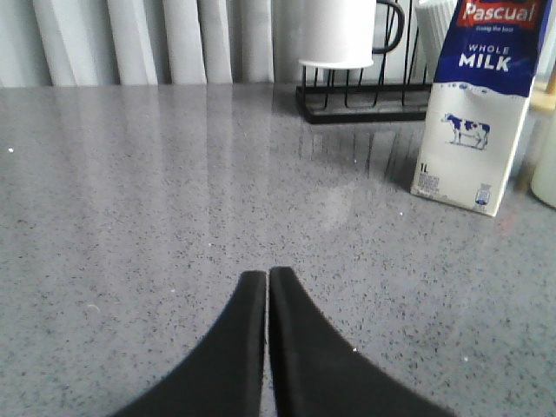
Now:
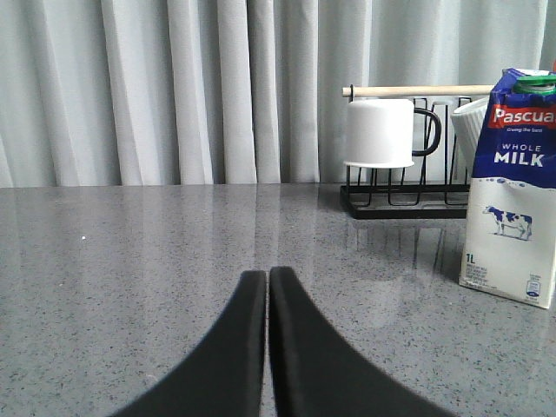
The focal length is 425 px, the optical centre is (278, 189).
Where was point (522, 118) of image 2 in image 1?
[493, 15]
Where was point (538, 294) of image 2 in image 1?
[486, 203]
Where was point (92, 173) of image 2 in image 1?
[16, 71]
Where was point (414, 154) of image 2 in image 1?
[374, 51]
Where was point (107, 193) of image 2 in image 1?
[35, 96]
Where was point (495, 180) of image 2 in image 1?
[457, 85]
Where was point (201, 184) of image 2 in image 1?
[144, 84]
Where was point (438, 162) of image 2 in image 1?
[397, 59]
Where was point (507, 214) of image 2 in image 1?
[466, 122]
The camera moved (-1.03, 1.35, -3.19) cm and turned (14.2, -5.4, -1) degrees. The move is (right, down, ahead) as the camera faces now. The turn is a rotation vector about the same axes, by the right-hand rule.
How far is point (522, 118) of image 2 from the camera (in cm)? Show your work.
Same point in image 1: (493, 15)
Lens distortion: small
Without the rotation = (493, 15) rotated by (-14.2, 5.4, 1) degrees = (531, 127)
Shift in x = 531 - 522 = 9 px, too small to triangulate
Depth by eye ≈ 35.6 cm
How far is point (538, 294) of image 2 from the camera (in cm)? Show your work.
Same point in image 1: (486, 203)
Lens distortion: small
Without the rotation = (486, 203) rotated by (-14.2, 5.4, 1) degrees = (547, 320)
Shift in y = 320 - 294 = 26 px
Pixels from centre = 320 - 189 = 131 px
Depth = (focal length * move down - pixels from centre * move ahead) / shift = (425 * 1.35 - 131 * (-3.19)) / 26 = (573.75 - (-417.89)) / 26 = 991.64 / 26 = 38.1 cm
